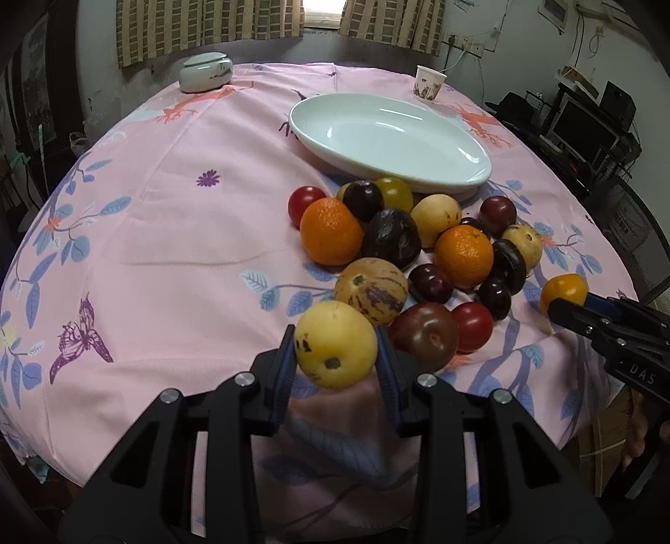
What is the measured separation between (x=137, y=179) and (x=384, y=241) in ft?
0.91

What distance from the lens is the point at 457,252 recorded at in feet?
0.52

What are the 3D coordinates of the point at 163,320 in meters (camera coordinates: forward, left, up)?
(0.136, 0.110, -0.035)

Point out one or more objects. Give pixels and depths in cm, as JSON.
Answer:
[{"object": "paper cup", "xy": [429, 83], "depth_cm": 43.9}, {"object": "pale yellow fruit", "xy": [335, 345], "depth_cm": 9.6}, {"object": "white oval dish", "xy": [390, 138], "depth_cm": 30.6}, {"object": "lidded white jar", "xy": [205, 72], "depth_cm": 39.9}]

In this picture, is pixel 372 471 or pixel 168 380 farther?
pixel 168 380

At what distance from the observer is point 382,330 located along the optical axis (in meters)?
0.11

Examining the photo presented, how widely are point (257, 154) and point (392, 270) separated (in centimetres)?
21.1

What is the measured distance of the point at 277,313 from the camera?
0.15 meters

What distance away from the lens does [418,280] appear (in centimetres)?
15.6

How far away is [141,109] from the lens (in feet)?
1.17

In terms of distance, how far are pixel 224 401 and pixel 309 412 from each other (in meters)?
0.06

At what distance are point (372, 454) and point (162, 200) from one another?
260mm

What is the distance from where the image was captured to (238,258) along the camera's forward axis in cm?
17.4

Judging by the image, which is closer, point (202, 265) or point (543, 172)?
point (202, 265)

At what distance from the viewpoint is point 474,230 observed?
0.17 meters

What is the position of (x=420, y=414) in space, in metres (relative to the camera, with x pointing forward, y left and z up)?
(0.065, -0.025, -0.045)

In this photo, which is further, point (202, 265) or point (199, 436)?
point (202, 265)

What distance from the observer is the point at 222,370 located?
12.1cm
